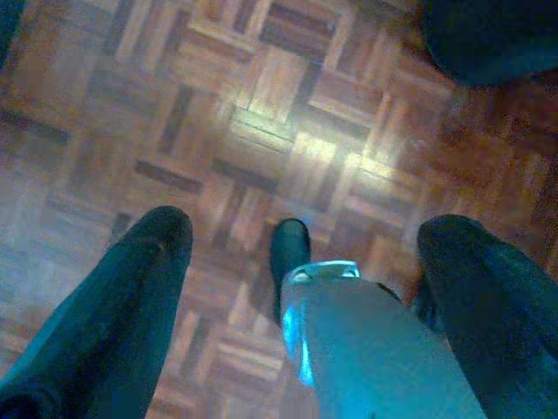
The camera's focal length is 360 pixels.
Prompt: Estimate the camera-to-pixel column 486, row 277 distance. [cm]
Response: 7

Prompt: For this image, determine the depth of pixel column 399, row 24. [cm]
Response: 62

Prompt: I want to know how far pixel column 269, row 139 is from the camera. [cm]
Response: 63

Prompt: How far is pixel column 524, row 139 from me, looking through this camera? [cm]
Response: 65

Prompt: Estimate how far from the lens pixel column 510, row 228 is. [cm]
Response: 66

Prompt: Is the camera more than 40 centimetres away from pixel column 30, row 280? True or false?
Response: true

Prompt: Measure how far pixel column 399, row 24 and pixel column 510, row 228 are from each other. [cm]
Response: 43

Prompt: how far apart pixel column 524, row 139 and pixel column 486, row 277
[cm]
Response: 72

